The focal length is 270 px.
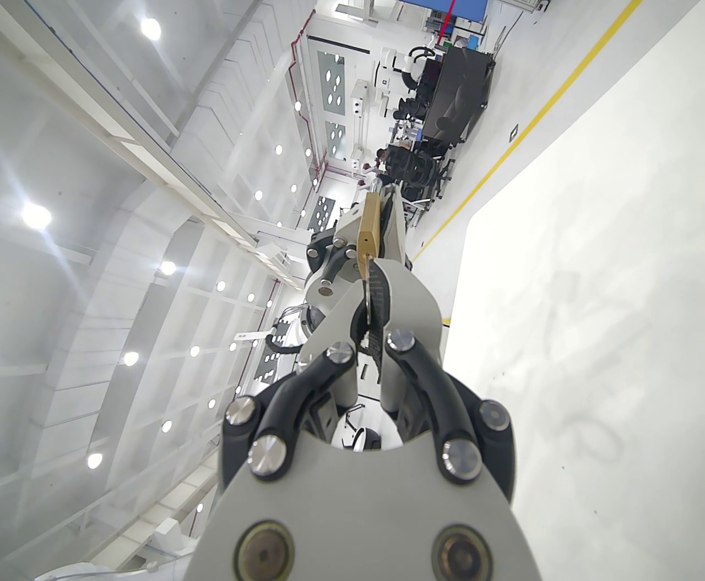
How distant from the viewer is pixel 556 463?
24.1cm

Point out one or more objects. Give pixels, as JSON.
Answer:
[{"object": "key", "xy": [368, 294]}]

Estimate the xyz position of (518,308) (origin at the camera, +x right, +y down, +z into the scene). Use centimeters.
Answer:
(22.4, 5.5, 37.5)

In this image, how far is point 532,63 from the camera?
215.5 centimetres

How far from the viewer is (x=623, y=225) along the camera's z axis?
0.242 meters

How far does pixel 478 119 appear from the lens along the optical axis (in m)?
3.388

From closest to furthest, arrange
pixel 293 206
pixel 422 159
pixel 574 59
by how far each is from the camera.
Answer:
1. pixel 574 59
2. pixel 422 159
3. pixel 293 206

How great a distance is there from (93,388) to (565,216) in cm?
453.5

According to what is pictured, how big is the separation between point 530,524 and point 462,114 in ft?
13.161

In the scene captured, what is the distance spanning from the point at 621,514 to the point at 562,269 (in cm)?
23.7

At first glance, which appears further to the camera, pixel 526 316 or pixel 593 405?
pixel 526 316

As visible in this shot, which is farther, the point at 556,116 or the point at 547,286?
the point at 556,116

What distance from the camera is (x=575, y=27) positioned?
5.238ft

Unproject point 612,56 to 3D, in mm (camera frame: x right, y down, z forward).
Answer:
(1255, -1076, 1224)

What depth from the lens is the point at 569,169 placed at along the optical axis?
0.343 meters

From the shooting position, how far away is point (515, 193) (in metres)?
0.473

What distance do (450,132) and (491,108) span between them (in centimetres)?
70.8

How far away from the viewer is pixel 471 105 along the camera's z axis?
3247 mm
